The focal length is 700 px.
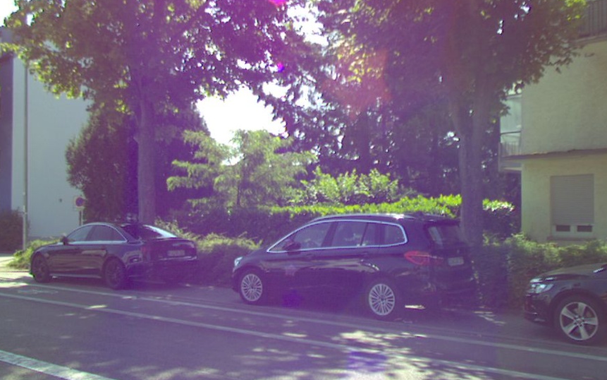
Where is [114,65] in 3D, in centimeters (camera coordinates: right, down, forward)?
(-510, -325, 1880)

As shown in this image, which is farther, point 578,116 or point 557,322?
point 578,116

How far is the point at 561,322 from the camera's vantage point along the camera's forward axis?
9.18 meters

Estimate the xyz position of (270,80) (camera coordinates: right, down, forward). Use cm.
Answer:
(-98, -306, 2035)

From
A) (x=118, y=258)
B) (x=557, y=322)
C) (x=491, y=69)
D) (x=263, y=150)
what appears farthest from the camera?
(x=263, y=150)

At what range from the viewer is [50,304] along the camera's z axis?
483 inches

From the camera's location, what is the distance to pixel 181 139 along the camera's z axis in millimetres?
25572

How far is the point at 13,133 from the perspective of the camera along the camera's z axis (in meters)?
34.2

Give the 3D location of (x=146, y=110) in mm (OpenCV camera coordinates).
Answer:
(-4495, -2204, 19984)

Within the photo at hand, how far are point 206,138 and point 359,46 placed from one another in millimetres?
11631

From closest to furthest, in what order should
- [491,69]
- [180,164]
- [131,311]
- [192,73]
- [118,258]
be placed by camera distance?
[131,311] < [491,69] < [118,258] < [192,73] < [180,164]

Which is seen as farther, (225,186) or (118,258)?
(225,186)

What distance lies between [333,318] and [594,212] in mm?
11232

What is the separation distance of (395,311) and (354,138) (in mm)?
26123

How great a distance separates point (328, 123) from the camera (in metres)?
36.0

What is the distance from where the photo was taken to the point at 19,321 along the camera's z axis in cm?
968

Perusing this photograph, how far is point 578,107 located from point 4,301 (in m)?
15.5

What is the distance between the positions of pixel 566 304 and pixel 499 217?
1070cm

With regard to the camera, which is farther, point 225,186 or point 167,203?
point 167,203

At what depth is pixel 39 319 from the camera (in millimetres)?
10008

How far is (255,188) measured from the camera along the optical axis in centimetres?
2167

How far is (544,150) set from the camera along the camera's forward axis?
20.5m

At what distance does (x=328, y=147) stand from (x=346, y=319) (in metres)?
28.4
